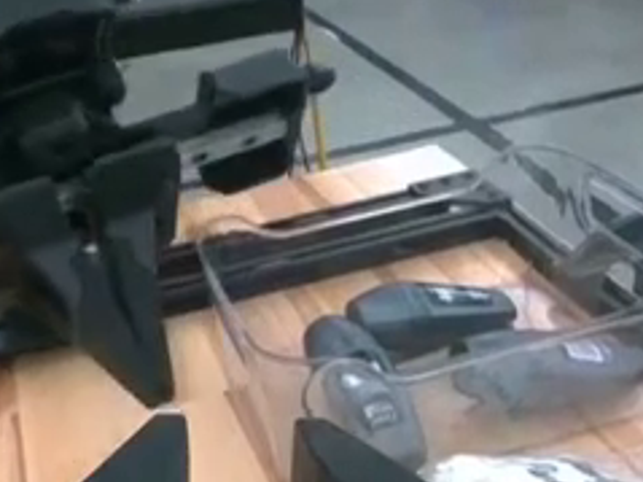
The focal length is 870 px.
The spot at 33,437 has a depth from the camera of 53.2 cm.
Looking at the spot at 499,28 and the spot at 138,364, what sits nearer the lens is the spot at 138,364.
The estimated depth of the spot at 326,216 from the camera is 73.6 cm.
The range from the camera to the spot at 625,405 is 53.6 cm.
